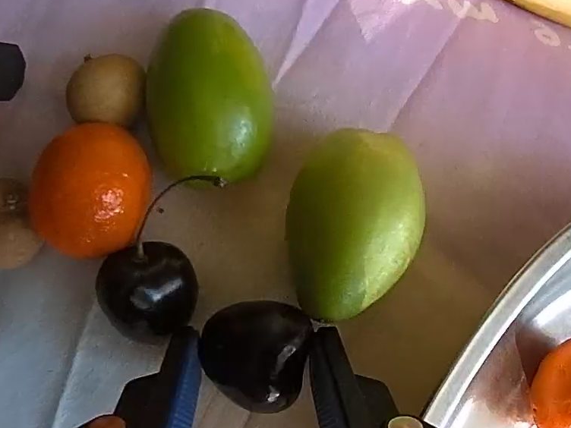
Q: Do you know how wide the dark cherry at (255, 353) is in m?
A: 0.027 m wide.
Q: Tell me how far into the scene the dark cherry at (255, 353) sits, measured from the camera. Give it in m.
A: About 0.108 m.
